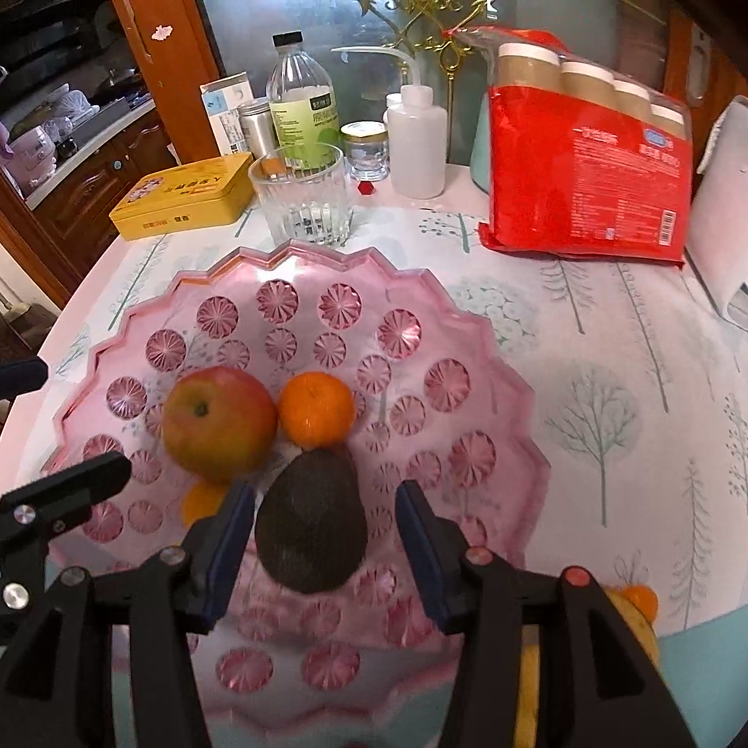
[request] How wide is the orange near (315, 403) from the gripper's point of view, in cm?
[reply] 4.3
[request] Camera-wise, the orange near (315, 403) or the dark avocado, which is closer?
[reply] dark avocado
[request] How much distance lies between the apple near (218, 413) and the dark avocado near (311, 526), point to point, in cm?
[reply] 7.6
